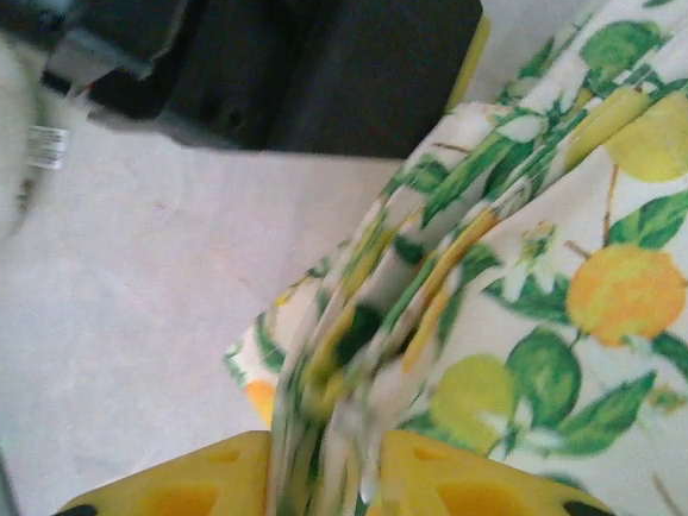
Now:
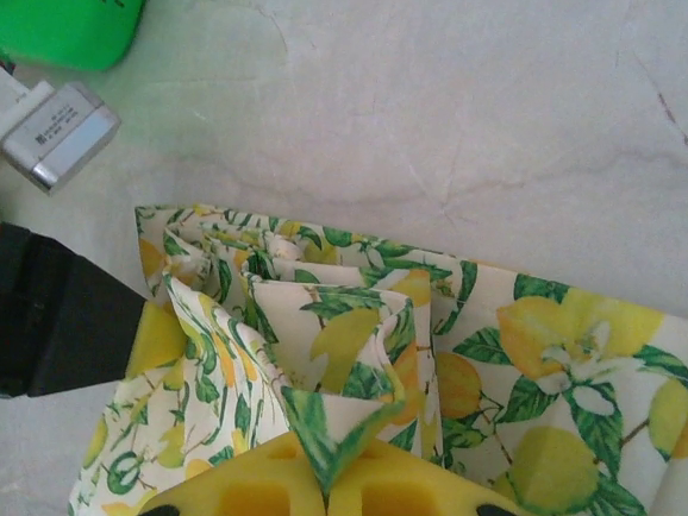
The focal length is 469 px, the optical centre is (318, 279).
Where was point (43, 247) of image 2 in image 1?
moved
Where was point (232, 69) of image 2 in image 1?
out of view
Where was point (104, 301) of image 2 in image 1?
moved
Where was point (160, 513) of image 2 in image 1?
on the gripper
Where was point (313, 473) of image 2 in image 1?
on the gripper
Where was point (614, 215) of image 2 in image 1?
out of view
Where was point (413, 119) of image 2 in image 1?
out of view
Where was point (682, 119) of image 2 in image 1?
out of view
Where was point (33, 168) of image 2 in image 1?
moved
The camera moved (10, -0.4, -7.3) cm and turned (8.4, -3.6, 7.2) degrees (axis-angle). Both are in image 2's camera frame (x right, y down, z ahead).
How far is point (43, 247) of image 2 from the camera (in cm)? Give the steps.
In image 1: it moved, so can't triangulate
Estimated depth: about 17.3 cm
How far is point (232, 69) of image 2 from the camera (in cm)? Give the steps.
In image 1: out of view, so can't triangulate
Estimated depth: about 25.0 cm
